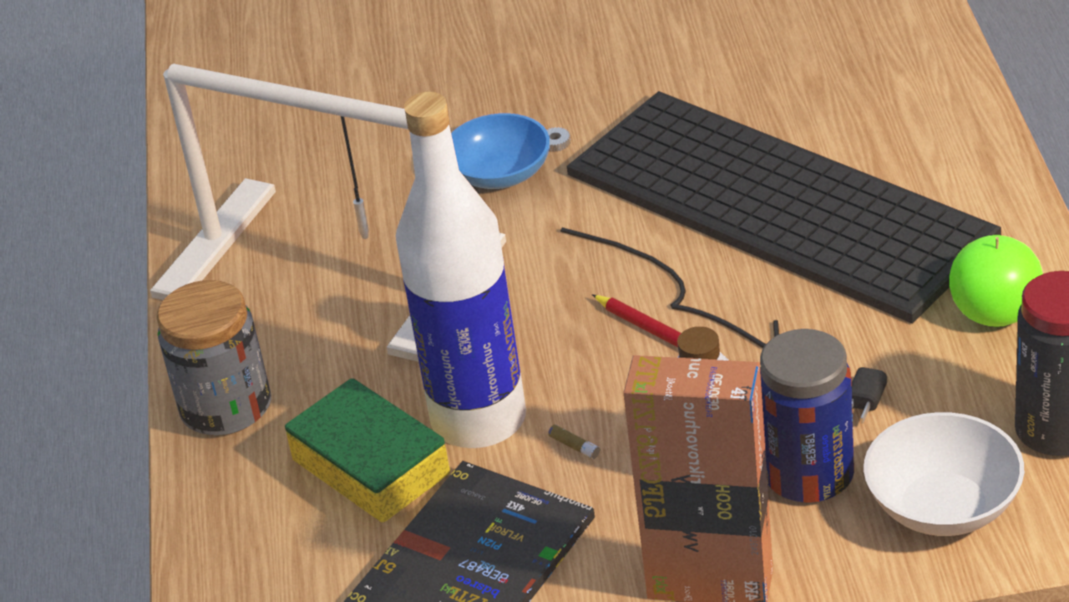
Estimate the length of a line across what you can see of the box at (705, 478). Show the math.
Physical span ≈ 9.0 cm
Edges: (634, 483), (766, 474)
Span in the image = sqrt((766 - 634)^2 + (483 - 474)^2) = 132 px
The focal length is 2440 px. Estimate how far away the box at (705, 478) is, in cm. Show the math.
Depth = focal length * physical span / span in the image = 2440 * 9.0 / 132 = 166.4 cm
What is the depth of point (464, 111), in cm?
222.4
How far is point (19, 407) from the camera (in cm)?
292.6
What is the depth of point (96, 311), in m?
3.05
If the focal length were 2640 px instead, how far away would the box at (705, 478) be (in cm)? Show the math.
Depth = focal length * physical span / span in the image = 2640 * 9.0 / 132 = 180.0 cm
